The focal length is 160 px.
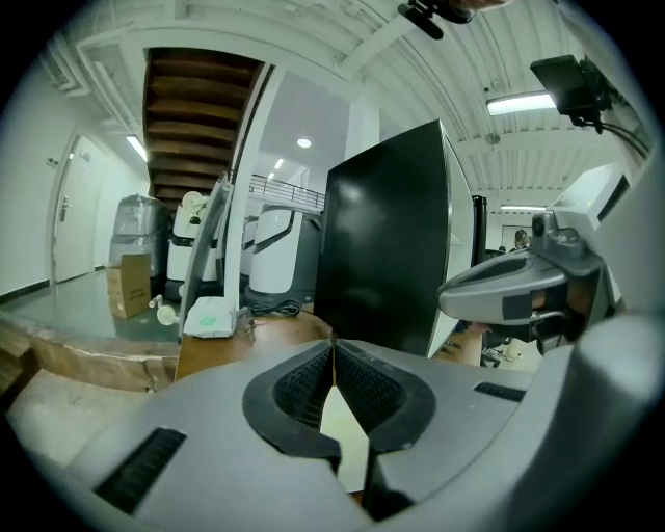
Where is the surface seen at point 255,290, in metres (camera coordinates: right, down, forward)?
(-0.938, 0.289, 1.740)

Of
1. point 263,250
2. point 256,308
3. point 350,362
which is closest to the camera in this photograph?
point 350,362

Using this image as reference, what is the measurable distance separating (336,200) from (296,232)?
1.326m

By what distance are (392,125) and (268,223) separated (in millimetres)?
2755

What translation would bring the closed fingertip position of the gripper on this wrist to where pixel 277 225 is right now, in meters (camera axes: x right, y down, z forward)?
(-0.667, -0.532, 1.651)

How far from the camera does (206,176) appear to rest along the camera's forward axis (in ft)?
8.008

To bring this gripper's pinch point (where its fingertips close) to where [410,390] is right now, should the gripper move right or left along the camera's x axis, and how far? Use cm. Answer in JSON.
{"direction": "right", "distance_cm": 2.3}

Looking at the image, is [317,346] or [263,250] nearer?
[317,346]

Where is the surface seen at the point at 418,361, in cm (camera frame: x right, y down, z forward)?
(4.2, 4.7, 6.5)

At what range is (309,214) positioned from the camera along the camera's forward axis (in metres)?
1.933

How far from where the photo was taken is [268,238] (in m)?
1.754

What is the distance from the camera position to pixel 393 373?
0.061 metres

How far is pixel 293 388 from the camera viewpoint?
67 mm

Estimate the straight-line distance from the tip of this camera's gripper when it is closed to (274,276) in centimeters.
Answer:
178.7

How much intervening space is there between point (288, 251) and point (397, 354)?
1834 millimetres

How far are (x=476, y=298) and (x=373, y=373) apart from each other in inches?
3.78

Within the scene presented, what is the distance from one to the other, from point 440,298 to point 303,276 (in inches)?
75.24

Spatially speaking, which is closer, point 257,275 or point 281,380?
point 281,380

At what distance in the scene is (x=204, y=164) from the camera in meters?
2.259

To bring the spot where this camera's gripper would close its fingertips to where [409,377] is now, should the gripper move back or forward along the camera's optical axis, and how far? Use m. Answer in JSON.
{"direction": "back", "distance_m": 0.055}

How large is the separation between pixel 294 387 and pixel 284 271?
1.817 metres

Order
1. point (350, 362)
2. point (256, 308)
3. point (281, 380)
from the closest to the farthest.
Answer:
point (281, 380)
point (350, 362)
point (256, 308)

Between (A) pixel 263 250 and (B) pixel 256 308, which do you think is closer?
(B) pixel 256 308

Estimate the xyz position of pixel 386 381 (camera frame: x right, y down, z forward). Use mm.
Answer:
(24, 54, 61)

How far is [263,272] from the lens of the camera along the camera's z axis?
5.700 ft

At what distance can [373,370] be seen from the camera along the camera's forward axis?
6.9cm

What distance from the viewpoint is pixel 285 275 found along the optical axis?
180.7cm
